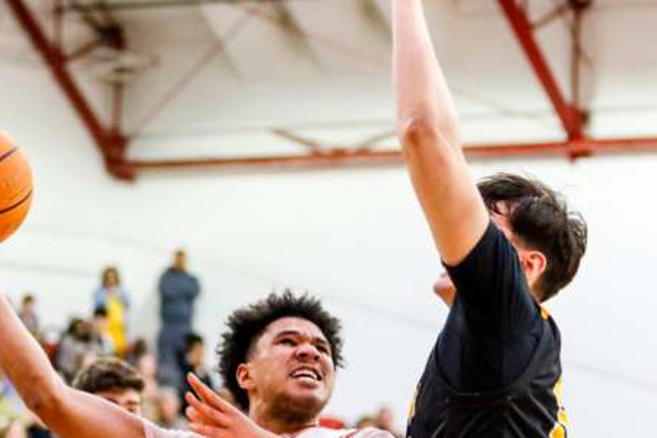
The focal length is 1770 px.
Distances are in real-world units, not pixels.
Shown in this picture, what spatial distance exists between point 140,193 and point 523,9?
5.99m

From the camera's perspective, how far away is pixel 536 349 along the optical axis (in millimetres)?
4006

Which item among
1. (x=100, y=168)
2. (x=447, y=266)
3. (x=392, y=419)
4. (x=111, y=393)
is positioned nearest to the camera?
(x=447, y=266)

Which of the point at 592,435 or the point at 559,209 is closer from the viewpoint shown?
the point at 559,209

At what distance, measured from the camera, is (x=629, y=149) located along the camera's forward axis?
64.4ft

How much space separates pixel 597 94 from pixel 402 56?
16.4 m

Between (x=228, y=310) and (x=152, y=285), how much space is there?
1418 mm

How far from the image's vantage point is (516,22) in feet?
62.9

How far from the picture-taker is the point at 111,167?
2260cm

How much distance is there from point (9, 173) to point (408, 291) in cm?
1617

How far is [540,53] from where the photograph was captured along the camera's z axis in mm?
19718

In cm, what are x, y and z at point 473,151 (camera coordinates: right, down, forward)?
(166, -77, 2034)

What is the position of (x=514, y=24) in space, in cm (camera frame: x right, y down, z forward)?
(199, -209, 1918)

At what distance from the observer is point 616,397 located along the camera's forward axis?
19.4m

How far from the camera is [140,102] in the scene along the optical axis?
2292cm

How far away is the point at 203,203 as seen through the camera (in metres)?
22.4

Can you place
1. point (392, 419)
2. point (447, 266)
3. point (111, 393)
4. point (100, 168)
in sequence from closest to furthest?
point (447, 266)
point (111, 393)
point (392, 419)
point (100, 168)

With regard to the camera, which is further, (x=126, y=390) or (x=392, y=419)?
(x=392, y=419)

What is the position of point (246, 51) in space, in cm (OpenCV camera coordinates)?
(-101, -204, 2170)

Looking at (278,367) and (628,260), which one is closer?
(278,367)

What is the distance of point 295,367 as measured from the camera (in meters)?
5.03

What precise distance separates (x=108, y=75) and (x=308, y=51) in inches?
110

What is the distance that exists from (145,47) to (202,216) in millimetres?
2333
